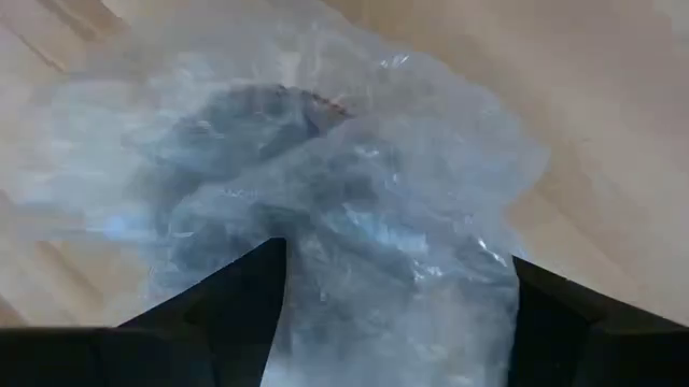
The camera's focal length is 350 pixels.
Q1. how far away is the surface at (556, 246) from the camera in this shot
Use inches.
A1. 6.9 in

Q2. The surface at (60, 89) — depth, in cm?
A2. 23.5 cm

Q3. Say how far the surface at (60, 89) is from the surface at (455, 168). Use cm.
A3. 26.3 cm

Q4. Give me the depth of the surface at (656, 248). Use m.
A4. 0.164 m

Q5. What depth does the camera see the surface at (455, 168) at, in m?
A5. 0.177 m

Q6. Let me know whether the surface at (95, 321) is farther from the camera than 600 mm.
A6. no

